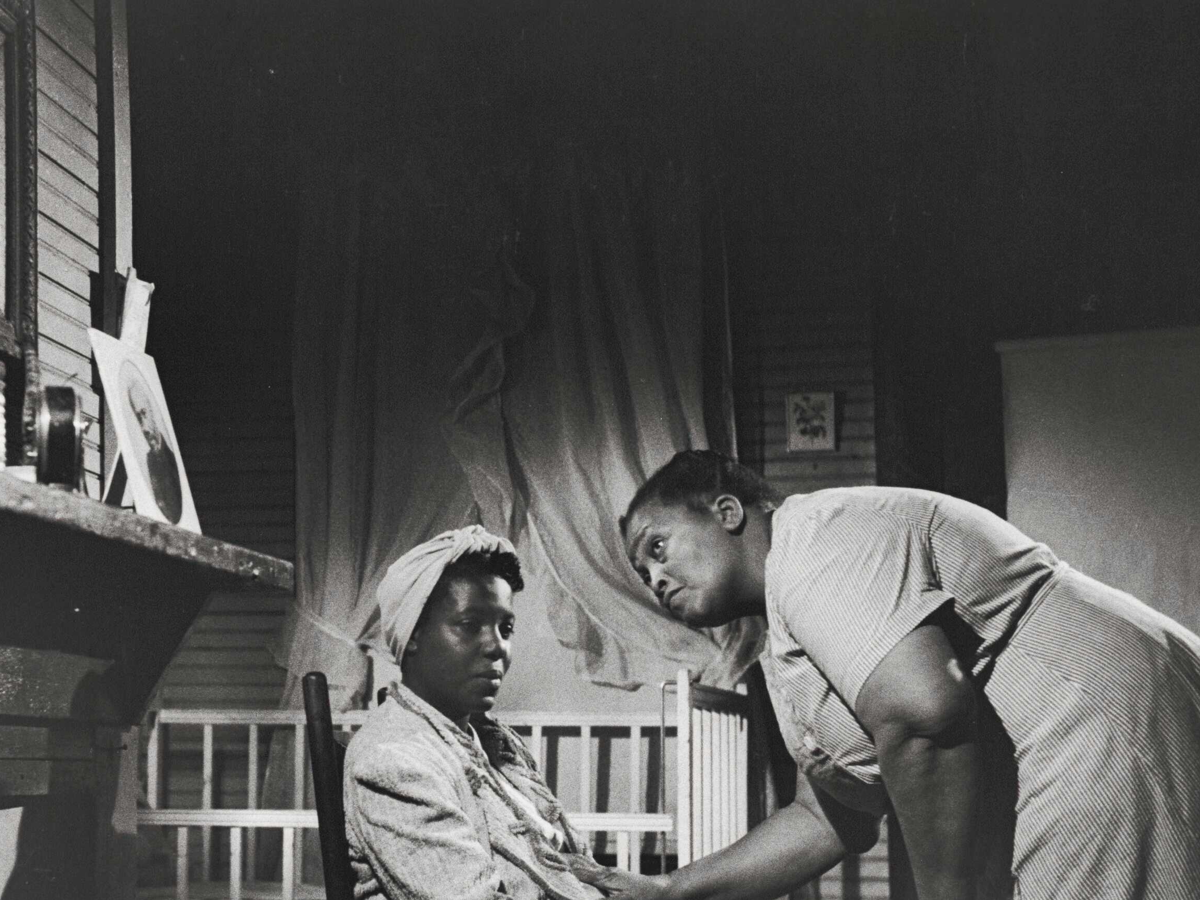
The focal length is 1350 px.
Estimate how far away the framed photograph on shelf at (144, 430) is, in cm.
224.8
